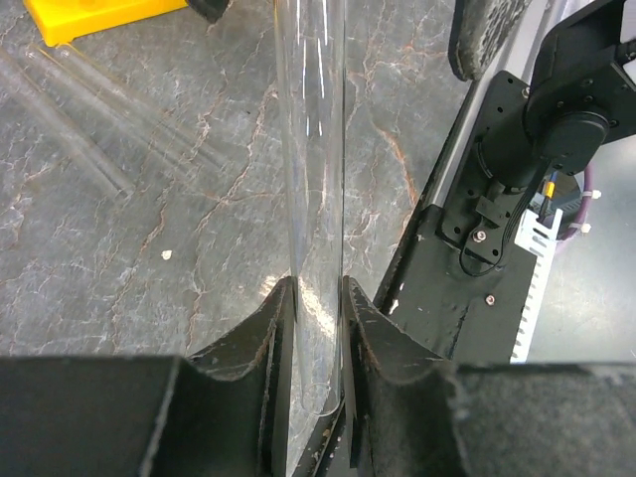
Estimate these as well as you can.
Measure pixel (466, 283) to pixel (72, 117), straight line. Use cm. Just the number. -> 33.0
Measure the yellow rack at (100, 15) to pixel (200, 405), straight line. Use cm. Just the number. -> 34.7
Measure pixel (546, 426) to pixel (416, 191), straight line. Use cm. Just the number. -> 32.1
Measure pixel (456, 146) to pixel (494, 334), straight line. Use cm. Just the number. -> 17.0
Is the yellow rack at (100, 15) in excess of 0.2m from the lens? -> Yes.
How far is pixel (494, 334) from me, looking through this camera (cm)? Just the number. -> 32.2
